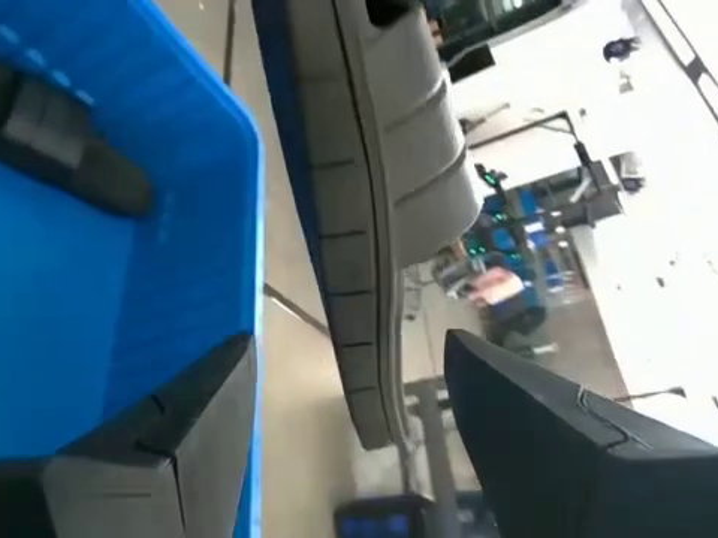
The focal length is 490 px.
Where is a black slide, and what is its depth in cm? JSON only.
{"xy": [17, 118], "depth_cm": 48.3}
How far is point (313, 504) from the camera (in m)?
2.417
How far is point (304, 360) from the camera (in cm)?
278.0
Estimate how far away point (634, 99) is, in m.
4.365
